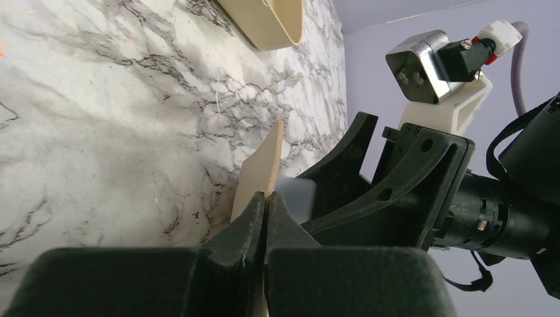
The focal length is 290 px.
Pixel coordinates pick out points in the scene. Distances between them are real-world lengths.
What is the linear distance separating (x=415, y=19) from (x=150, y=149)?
84.3 cm

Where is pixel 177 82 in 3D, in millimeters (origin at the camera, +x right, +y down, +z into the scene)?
(-73, -55, 197)

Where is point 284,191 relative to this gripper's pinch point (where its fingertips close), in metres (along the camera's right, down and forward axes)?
(0.008, 0.004, 0.067)

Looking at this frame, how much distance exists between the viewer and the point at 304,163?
42.8cm

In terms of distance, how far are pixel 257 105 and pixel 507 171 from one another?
222 millimetres

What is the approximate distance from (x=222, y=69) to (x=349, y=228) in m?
0.173

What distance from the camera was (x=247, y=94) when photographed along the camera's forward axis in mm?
286

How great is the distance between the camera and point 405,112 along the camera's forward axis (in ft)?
0.686

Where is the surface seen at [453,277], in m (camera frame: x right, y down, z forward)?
(0.392, 0.266, 0.648)

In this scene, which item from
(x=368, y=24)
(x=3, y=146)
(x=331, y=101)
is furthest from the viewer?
(x=368, y=24)

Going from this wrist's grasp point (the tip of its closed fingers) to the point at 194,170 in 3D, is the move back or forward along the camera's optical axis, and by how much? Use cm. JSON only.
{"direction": "forward", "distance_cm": 5.8}

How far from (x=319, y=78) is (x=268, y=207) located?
1.540 ft

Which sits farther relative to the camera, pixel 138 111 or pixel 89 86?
pixel 138 111

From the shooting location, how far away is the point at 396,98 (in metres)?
0.768

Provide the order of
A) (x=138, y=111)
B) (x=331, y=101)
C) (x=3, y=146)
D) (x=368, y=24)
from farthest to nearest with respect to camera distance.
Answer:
(x=368, y=24) > (x=331, y=101) > (x=138, y=111) > (x=3, y=146)

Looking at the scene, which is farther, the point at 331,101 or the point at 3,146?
the point at 331,101

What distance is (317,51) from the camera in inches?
21.29

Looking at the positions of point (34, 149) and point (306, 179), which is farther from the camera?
point (306, 179)

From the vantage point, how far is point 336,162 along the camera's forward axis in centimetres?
22.4

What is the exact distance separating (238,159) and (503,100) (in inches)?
27.50

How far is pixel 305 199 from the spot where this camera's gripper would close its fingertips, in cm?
8.0

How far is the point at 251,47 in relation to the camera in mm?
300

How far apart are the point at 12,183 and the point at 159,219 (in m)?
0.076

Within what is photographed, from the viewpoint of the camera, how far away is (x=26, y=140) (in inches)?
4.53

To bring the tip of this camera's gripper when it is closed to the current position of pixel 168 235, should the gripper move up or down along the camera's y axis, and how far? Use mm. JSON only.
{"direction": "down", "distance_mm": 28}

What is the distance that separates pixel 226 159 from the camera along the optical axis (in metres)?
0.246

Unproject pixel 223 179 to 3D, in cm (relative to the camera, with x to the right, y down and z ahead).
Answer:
(-5.0, 1.5, 23.8)
